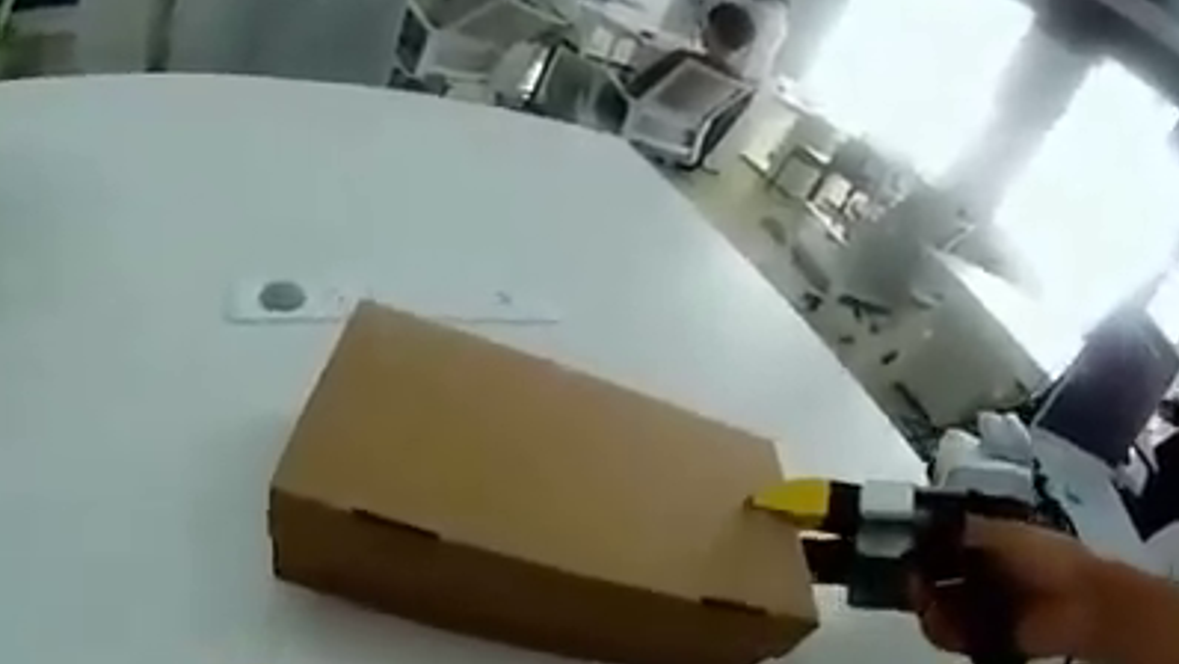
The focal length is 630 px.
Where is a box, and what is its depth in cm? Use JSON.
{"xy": [469, 487], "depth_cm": 30.2}
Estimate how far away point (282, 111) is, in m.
0.70
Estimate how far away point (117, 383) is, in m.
0.34
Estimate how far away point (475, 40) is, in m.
2.23
